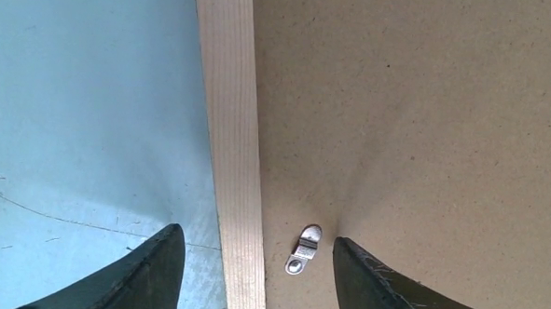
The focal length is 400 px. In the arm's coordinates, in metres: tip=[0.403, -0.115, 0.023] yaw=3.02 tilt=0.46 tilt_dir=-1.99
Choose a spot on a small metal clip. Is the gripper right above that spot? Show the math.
Small metal clip: at (306, 251)
Spot straight below the gripper: (254, 240)
Offset right in the picture ≈ 0.021 m
Offset up in the picture ≈ -0.008 m
Picture right, in the arm's axes = (cos(yaw), sin(yaw)) = (cos(3.02), sin(3.02)) = (-0.993, 0.121)
Picture up, in the arm's axes = (-sin(yaw), cos(yaw)) = (-0.121, -0.993)
Move = offset right * picture right + offset up * picture up = 0.021 * (-0.993, 0.121) + (-0.008) * (-0.121, -0.993) = (-0.020, 0.010) m
Target = tip + move = (0.403, -0.115) + (-0.020, 0.010) = (0.383, -0.105) m
Distance to move = sqrt((-0.020)^2 + 0.010^2) = 0.022 m
Lined up (within 0.02 m)? 0.022 >= 0.02, so no
